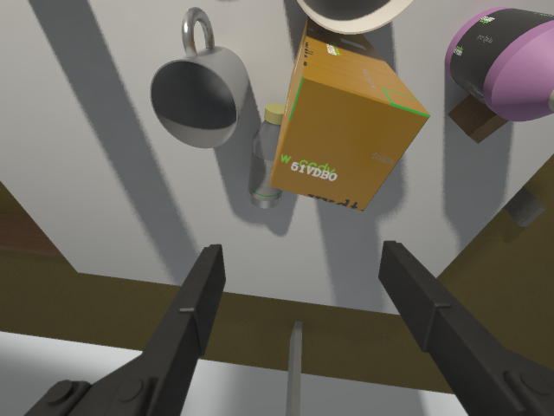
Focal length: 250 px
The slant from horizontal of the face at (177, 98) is 86 degrees.
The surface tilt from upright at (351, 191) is 90 degrees.
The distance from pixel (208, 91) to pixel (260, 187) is 13.9 cm.
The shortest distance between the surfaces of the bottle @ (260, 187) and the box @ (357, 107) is 3.0 cm.
